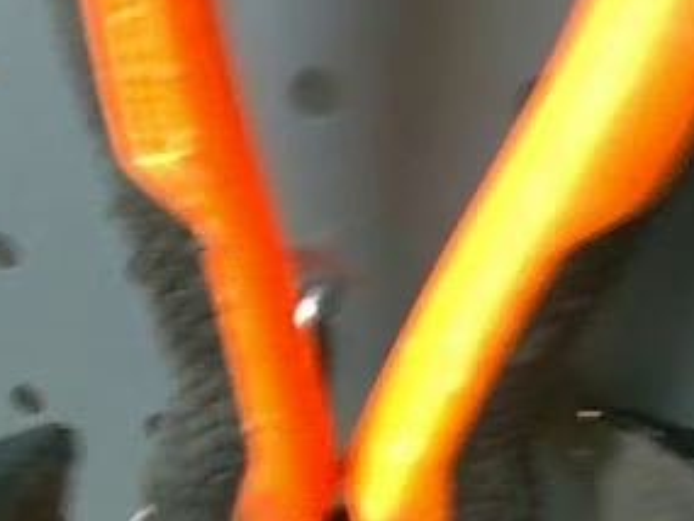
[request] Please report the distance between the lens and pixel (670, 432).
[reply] 102 millimeters
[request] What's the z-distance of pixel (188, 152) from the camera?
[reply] 77 millimeters
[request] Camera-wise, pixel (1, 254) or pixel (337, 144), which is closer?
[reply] pixel (337, 144)
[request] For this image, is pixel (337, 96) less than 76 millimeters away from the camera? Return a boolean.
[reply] false
